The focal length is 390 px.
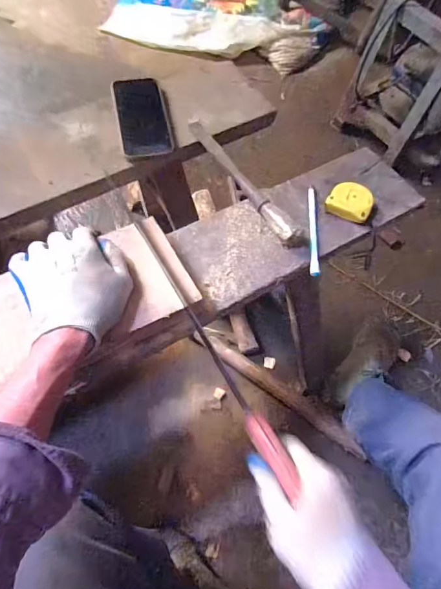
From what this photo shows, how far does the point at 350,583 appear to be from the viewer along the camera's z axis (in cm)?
29.4

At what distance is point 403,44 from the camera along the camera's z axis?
113.5cm

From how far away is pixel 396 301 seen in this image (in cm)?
100.5

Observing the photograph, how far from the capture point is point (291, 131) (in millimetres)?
1359

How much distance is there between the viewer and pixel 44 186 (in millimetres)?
549

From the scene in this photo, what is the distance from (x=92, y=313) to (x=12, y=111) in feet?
4.089

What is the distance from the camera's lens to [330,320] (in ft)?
3.078

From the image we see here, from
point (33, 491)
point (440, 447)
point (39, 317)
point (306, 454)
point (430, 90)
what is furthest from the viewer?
point (430, 90)

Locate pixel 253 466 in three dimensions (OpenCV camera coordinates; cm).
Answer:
(3.0, 15.6, 35.5)

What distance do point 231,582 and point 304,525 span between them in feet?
1.775

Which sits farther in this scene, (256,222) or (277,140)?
(277,140)

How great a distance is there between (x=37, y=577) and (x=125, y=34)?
163.6 centimetres

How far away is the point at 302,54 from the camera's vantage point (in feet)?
4.437

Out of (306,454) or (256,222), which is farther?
(256,222)

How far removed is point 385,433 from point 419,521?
147 mm

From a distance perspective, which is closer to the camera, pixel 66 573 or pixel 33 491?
pixel 33 491

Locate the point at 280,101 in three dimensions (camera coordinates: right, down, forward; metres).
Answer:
(0.206, -0.658, 1.350)

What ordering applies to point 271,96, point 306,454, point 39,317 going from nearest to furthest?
point 306,454 < point 39,317 < point 271,96

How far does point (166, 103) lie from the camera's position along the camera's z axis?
62.5cm

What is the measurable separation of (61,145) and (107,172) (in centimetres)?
8.7

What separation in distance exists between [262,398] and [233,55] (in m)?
1.214

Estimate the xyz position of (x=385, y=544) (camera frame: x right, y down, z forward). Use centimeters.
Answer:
(33.5, 50.7, 79.5)

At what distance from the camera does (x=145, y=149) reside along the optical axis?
1.900 feet
